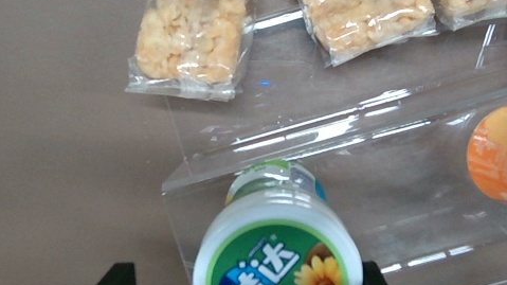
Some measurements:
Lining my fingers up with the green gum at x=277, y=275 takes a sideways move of 11 millimetres right.
